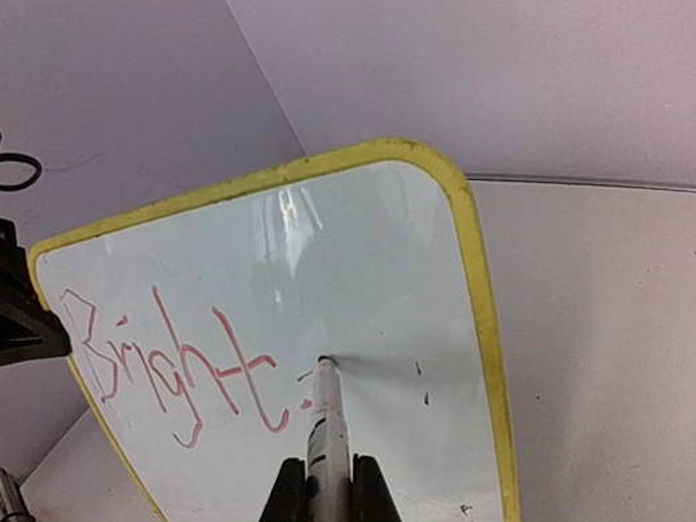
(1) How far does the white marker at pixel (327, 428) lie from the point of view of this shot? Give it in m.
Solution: 0.105 meters
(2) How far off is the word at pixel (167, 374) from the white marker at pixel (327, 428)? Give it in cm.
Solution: 10.7 centimeters
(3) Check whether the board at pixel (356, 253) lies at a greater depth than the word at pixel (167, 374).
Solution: no
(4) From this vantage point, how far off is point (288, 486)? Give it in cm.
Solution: 8.0 centimeters
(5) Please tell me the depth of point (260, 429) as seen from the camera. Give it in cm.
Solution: 17.8 centimeters
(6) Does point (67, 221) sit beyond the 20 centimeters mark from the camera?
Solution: yes
